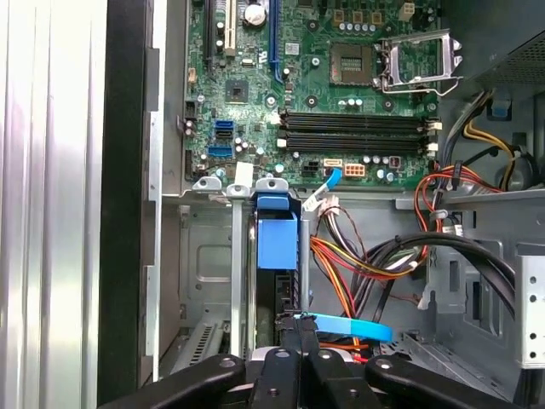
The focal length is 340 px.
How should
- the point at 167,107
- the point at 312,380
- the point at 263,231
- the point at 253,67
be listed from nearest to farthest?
1. the point at 312,380
2. the point at 263,231
3. the point at 167,107
4. the point at 253,67

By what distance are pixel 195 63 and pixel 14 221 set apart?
236 mm

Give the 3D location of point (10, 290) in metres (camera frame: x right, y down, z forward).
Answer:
(-0.257, 0.081, 0.326)

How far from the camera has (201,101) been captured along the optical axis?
12.63 inches

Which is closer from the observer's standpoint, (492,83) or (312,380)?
(312,380)

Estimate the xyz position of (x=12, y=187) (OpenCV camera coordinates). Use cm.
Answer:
(-25.7, -2.0, 32.9)

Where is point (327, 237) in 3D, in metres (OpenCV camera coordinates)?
(0.054, 0.028, 0.333)

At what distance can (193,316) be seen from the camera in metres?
0.329

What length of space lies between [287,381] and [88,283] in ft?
0.995

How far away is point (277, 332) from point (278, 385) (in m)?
0.087

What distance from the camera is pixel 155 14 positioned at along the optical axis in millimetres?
170

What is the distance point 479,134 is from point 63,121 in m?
0.393

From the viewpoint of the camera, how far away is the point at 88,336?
330mm

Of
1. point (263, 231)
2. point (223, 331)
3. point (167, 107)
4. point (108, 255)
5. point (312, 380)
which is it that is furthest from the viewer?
point (223, 331)

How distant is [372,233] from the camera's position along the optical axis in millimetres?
338

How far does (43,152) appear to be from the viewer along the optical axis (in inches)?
13.07

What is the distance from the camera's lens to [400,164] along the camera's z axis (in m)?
0.325

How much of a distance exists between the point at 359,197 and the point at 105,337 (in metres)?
0.255

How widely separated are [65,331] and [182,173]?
0.194 meters

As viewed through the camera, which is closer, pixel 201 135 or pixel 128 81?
pixel 128 81

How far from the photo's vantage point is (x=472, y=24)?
0.295 metres

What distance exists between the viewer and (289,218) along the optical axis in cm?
18.6

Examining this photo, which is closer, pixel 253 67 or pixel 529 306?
pixel 529 306
